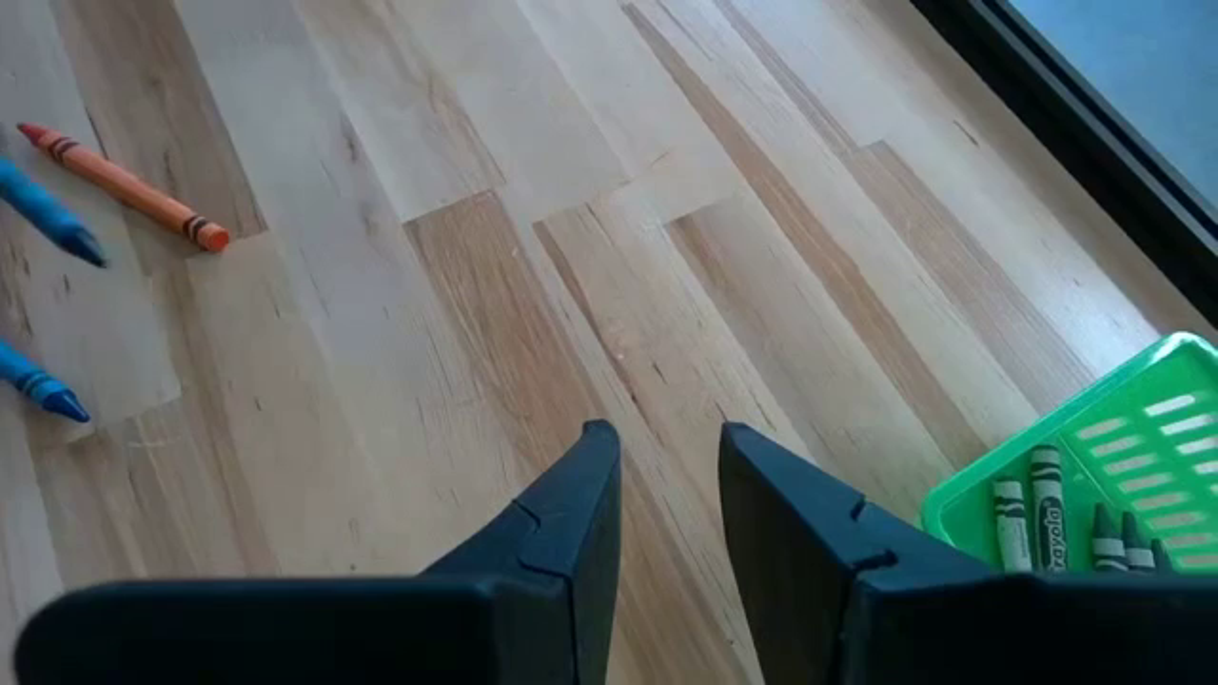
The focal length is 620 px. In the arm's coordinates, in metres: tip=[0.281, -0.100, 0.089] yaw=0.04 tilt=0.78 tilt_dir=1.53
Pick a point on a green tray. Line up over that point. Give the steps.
Green tray: at (1085, 474)
Spot straight below the gripper: (628, 526)
Error right in the image ≈ 0.165 m
Error up in the image ≈ 0.019 m
Image right, in the arm's axes = (cos(yaw), sin(yaw)) = (cos(0.04), sin(0.04)) = (0.999, 0.040)
Image up, in the arm's axes = (-sin(yaw), cos(yaw)) = (-0.040, 0.999)
Move = error right × image right + error up × image up = 0.165 × (0.999, 0.040) + 0.019 × (-0.040, 0.999) = (0.164, 0.026) m
Goal = tip + move = (0.281, -0.100) + (0.164, 0.026) = (0.445, -0.074) m
Length of the move = √(0.164² + 0.026²) = 0.166 m
Lined up before the move (within 0.02 m)? 0.166 ≥ 0.02, so no
